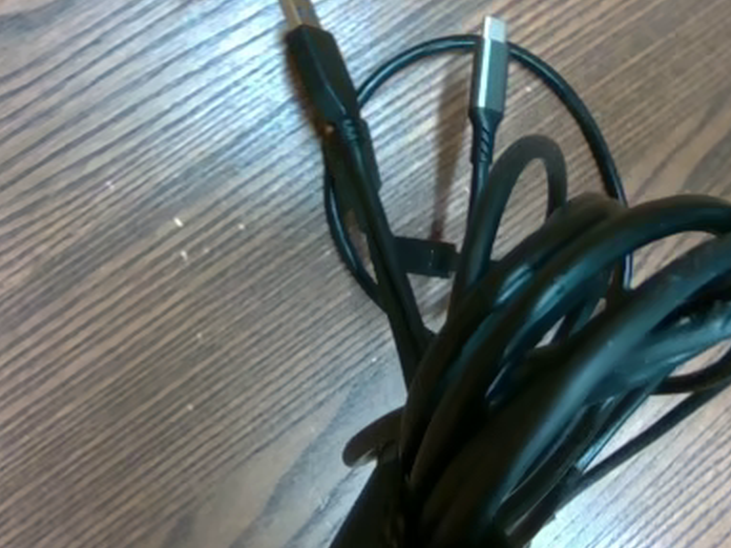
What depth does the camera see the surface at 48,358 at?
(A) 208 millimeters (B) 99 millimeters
(A) 208 millimeters
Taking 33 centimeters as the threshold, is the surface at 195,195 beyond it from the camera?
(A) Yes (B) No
(B) No
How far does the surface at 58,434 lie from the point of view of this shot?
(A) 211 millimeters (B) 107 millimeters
(A) 211 millimeters
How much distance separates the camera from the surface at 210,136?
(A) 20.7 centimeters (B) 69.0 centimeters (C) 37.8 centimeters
(A) 20.7 centimeters
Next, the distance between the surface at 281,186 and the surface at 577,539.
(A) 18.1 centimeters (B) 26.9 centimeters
(A) 18.1 centimeters
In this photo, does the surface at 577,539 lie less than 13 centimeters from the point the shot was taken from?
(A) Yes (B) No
(B) No
